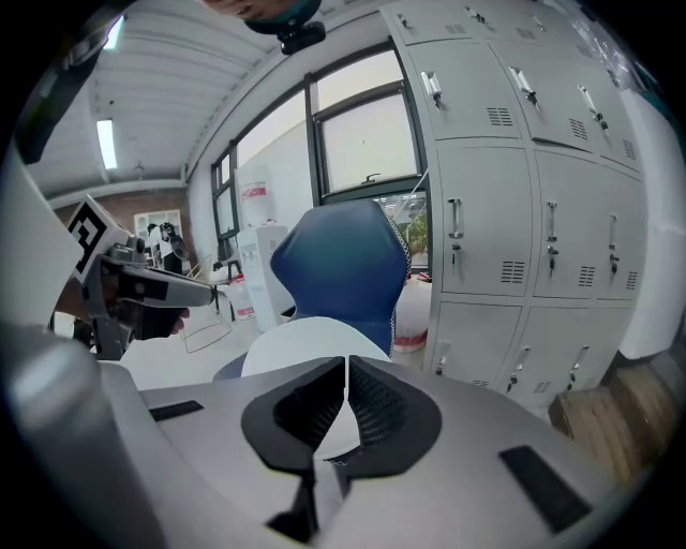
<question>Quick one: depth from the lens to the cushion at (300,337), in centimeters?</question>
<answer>47.2 centimeters.</answer>
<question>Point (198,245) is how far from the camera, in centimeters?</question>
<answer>281.3 centimeters.</answer>
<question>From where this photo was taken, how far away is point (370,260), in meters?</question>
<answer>0.452 meters.</answer>
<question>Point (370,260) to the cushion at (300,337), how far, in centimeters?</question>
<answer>31.2 centimeters.</answer>
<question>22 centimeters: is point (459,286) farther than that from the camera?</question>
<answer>Yes.</answer>
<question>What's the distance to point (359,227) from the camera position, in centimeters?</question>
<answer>47.5 centimeters.</answer>
